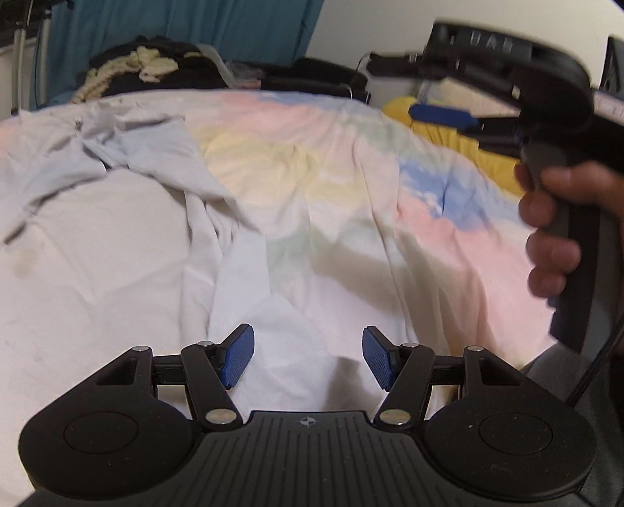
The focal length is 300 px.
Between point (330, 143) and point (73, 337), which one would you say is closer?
point (73, 337)

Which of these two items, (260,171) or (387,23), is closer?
(260,171)

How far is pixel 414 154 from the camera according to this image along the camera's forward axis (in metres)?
0.653

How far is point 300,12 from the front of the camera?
1481 millimetres

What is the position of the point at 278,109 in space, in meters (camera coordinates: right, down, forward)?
(-0.072, -0.313, 0.585)

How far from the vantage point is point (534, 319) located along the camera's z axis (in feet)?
0.945

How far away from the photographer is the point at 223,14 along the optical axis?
119.1cm

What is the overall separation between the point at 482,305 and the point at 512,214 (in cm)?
45.5

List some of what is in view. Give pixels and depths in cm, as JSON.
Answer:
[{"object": "pale grey-white crumpled cotton garment", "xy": [126, 217], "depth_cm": 22.1}]

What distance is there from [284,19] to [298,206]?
186.6 cm

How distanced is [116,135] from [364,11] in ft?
5.674

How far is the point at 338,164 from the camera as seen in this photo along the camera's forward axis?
0.461m

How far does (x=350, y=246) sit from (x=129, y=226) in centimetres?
20.5

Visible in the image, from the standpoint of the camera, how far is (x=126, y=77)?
2.921ft

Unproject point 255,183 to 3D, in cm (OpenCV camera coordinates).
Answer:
(-6.5, -8.1, 33.0)

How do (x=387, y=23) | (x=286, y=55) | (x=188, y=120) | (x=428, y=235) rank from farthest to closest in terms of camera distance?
(x=286, y=55)
(x=387, y=23)
(x=188, y=120)
(x=428, y=235)

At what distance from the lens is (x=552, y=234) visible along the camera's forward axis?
0.120 metres

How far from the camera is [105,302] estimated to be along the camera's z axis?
0.535 feet
